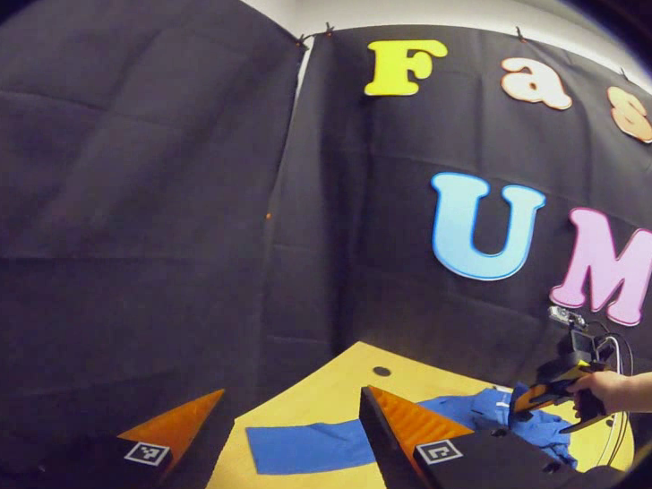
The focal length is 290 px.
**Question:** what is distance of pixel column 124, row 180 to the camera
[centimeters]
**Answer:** 51.7

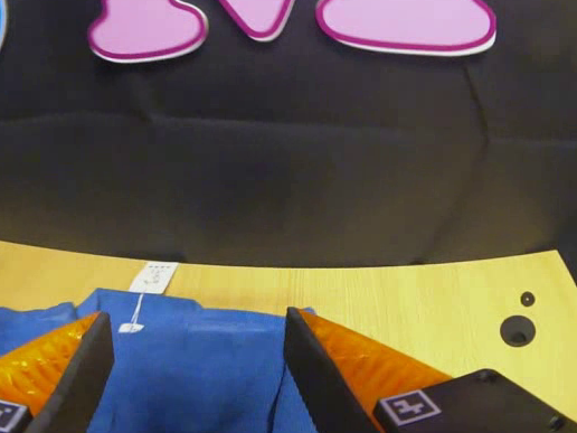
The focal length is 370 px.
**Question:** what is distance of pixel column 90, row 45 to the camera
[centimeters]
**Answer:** 26.1

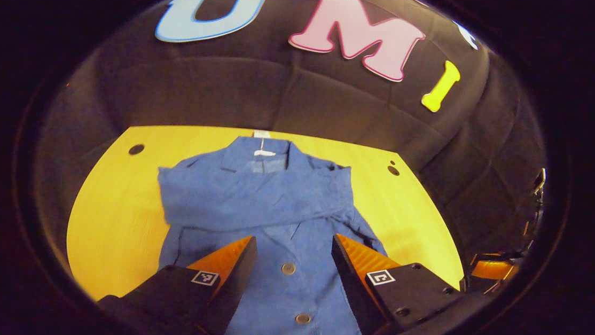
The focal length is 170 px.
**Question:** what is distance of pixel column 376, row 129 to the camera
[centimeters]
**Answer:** 57.1

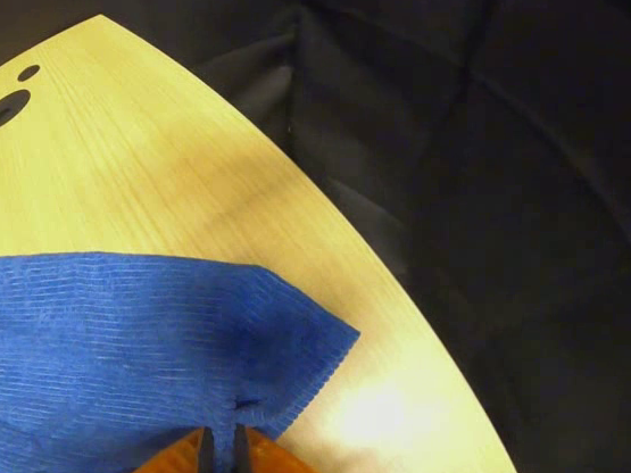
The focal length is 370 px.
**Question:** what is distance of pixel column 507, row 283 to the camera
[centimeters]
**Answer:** 44.8

